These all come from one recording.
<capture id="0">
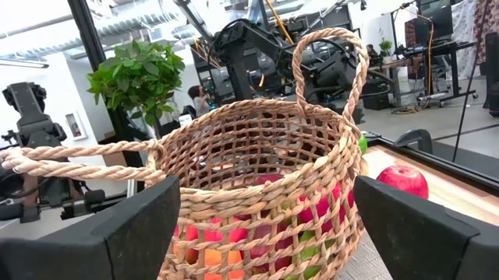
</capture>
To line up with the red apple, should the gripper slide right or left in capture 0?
right
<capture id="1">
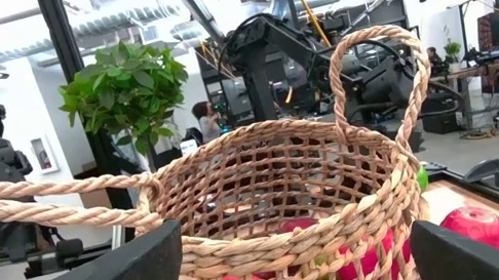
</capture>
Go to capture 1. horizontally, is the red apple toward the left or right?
right
